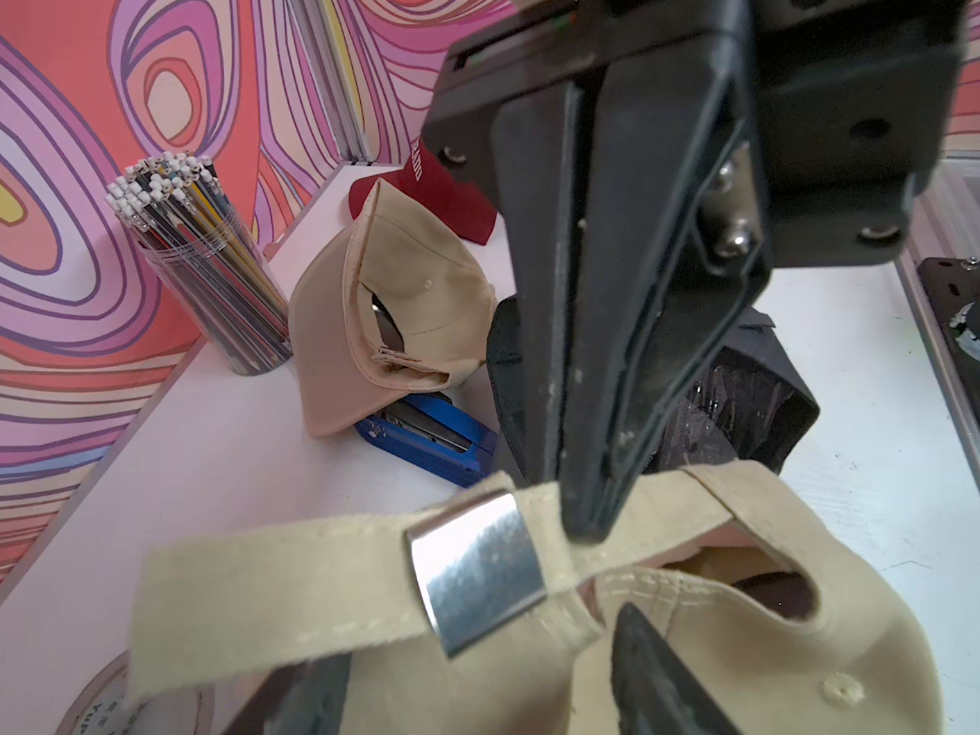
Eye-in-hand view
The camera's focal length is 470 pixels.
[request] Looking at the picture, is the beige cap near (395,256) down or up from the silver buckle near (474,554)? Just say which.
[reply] up
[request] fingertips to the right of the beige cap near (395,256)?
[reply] Yes
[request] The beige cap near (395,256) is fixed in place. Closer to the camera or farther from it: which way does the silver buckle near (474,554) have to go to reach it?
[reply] farther
